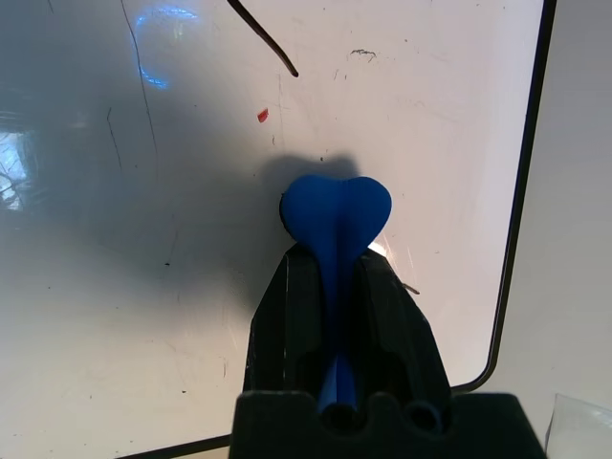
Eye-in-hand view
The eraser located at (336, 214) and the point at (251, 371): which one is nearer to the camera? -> the point at (251, 371)
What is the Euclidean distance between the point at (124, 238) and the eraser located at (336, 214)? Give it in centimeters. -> 7.0 cm
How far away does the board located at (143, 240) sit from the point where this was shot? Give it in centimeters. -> 12.7 cm
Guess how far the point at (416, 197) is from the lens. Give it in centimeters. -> 16.0 cm
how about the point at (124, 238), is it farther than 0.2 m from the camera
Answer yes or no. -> no
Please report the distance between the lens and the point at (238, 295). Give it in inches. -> 5.7 in
